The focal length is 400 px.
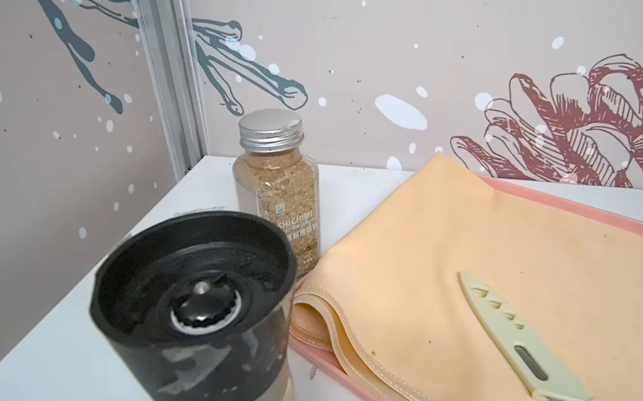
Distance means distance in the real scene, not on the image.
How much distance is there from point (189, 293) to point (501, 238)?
28.5 centimetres

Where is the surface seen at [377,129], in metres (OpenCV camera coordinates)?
(0.068, -0.080, 0.493)

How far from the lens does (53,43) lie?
1.139ft

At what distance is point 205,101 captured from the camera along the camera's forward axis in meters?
0.524

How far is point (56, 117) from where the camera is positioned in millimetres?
352

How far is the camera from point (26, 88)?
32.4cm

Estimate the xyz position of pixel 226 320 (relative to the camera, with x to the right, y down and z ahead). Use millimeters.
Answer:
(-30, 36, 125)

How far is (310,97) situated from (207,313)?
40.2 cm

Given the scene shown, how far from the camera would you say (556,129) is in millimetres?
452

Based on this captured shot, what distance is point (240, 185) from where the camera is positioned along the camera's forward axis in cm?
27.6

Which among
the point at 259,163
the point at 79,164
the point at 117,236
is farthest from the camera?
the point at 117,236

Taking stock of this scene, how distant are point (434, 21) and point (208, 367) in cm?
42.7

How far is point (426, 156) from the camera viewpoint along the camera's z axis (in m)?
0.493

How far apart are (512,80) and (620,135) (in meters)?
0.129

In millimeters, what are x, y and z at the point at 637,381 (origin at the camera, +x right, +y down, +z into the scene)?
(179, 97, 223)

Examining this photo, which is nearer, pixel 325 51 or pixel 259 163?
pixel 259 163

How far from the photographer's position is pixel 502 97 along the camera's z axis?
1.487 ft

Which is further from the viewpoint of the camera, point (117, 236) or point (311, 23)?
point (311, 23)

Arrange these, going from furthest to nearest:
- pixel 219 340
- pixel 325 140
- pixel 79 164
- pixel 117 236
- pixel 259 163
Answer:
1. pixel 325 140
2. pixel 117 236
3. pixel 79 164
4. pixel 259 163
5. pixel 219 340

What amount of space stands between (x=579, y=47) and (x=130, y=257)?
464mm

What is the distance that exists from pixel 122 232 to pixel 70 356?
20.3 centimetres

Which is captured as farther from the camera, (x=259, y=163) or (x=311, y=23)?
(x=311, y=23)

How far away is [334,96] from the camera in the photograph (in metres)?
0.489
